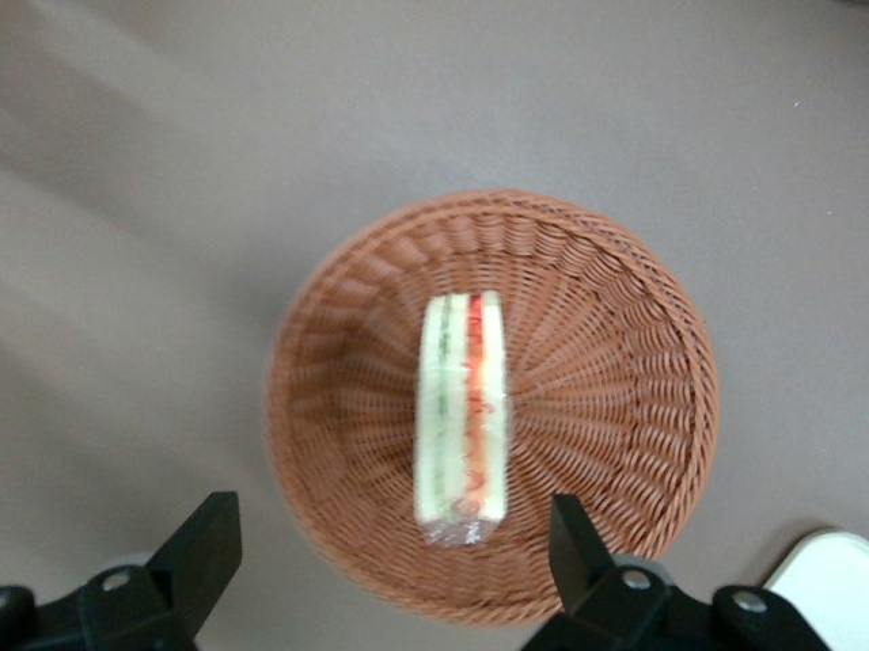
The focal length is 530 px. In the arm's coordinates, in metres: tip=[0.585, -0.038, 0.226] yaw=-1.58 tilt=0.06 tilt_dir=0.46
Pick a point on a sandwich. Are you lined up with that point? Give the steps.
Sandwich: at (462, 415)
Spot straight below the gripper: (423, 392)
Gap right in the picture ≈ 0.022 m
Gap up in the picture ≈ -0.010 m
Picture right, in the arm's axes = (cos(yaw), sin(yaw)) = (cos(-1.58), sin(-1.58)) = (-0.009, -1.000)
Picture up, in the arm's axes = (-sin(yaw), cos(yaw)) = (1.000, -0.009)
Move = gap right × picture right + gap up × picture up = 0.022 × (-0.009, -1.000) + (-0.010) × (1.000, -0.009) = (-0.010, -0.022) m
Target = tip + move = (0.585, -0.038) + (-0.010, -0.022) = (0.575, -0.060) m
Distance to move = √((-0.010)² + (-0.022)²) = 0.024 m
Lined up (within 0.02 m)? 0.024 ≥ 0.02, so no
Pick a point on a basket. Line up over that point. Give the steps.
Basket: at (610, 381)
Spot straight below the gripper: (423, 392)
Gap right in the picture ≈ 0.129 m
Gap up in the picture ≈ -0.008 m (measured parallel to the ground, though from here the point appears above the landing spot)
Picture right, in the arm's axes = (cos(yaw), sin(yaw)) = (cos(-1.58), sin(-1.58)) = (-0.009, -1.000)
Picture up, in the arm's axes = (-sin(yaw), cos(yaw)) = (1.000, -0.009)
Move = gap right × picture right + gap up × picture up = 0.129 × (-0.009, -1.000) + (-0.008) × (1.000, -0.009) = (-0.009, -0.129) m
Target = tip + move = (0.585, -0.038) + (-0.009, -0.129) = (0.576, -0.167) m
Distance to move = √((-0.009)² + (-0.129)²) = 0.129 m
Already lined up (within 0.02 m)? 0.129 ≥ 0.02, so no
